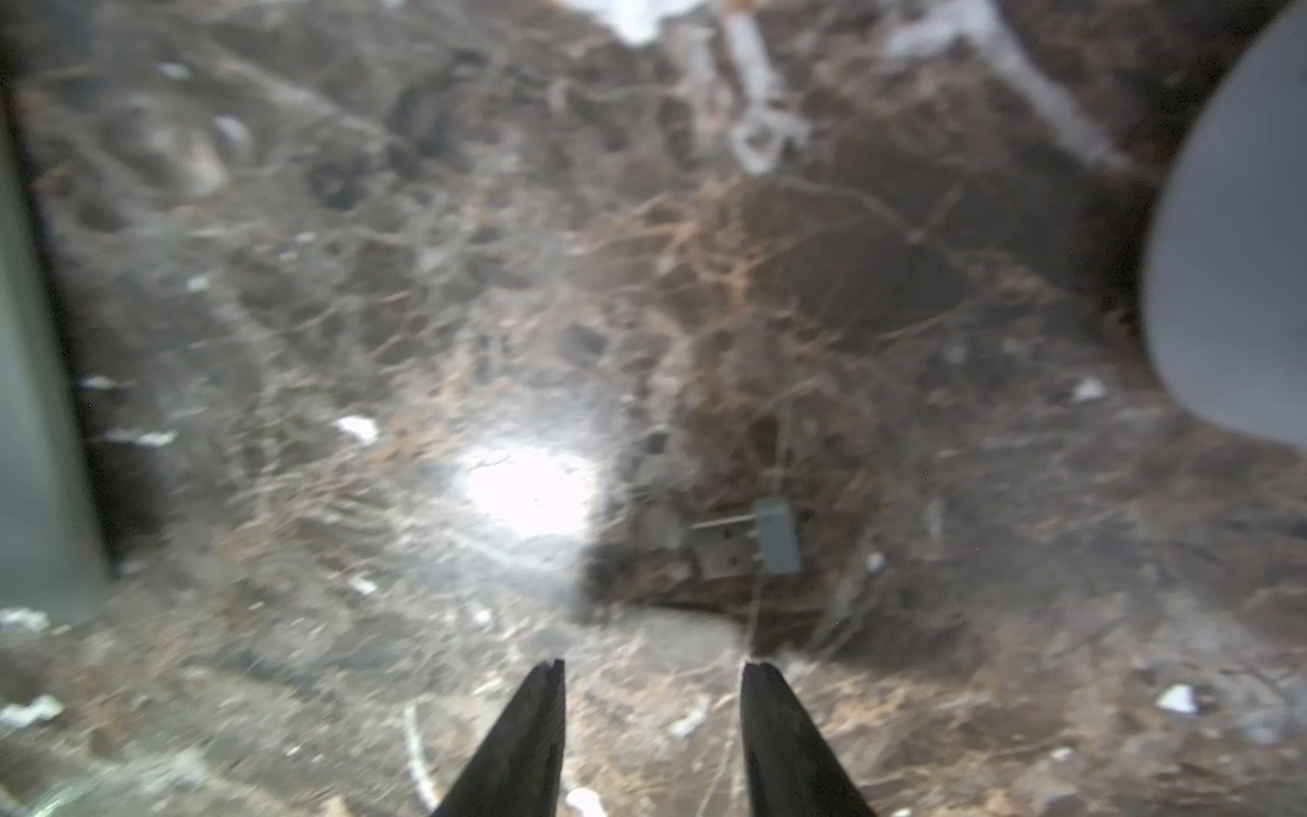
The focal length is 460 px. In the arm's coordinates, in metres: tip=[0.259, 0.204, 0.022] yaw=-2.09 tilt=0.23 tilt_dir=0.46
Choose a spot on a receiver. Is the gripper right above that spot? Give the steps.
Receiver: at (750, 547)
Going straight down, the gripper lands at: (658, 640)
Error right in the image ≈ 0.018 m
Error up in the image ≈ 0.024 m
Image right, in the arm's axes = (cos(yaw), sin(yaw)) = (cos(-2.09), sin(-2.09)) = (-0.496, -0.868)
Image up, in the arm's axes = (-sin(yaw), cos(yaw)) = (0.868, -0.496)
Move = error right * image right + error up * image up = 0.018 * (-0.496, -0.868) + 0.024 * (0.868, -0.496) = (0.012, -0.028) m
Goal = tip + move = (0.259, 0.204) + (0.012, -0.028) = (0.271, 0.176) m
Length of the move = sqrt(0.012^2 + (-0.028)^2) = 0.030 m
Lined up (within 0.02 m)? 0.030 >= 0.02, so no
